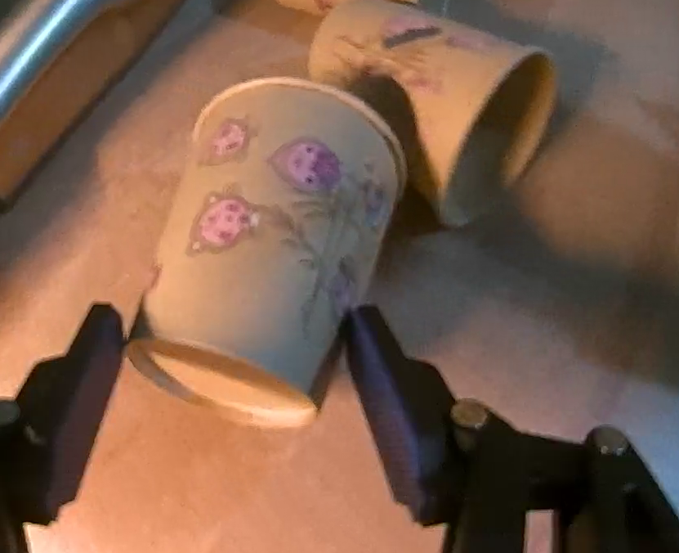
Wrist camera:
estimated depth of the spot at column 213, row 40 - 24.6cm
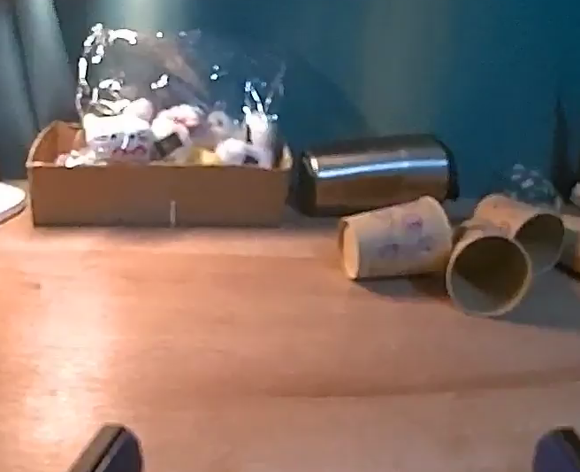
estimated depth of the spot at column 445, row 84 - 61.8cm
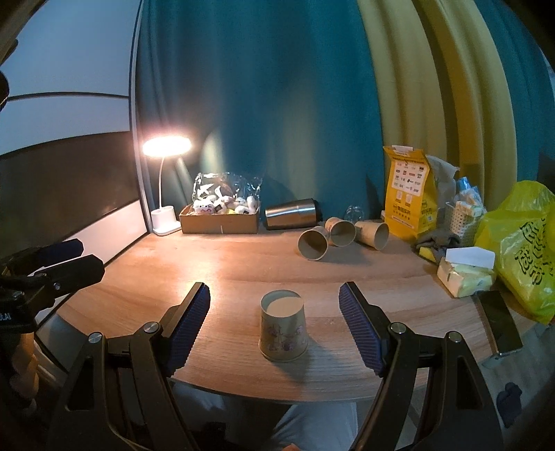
estimated depth of the spot at column 340, row 401 - 18.4cm
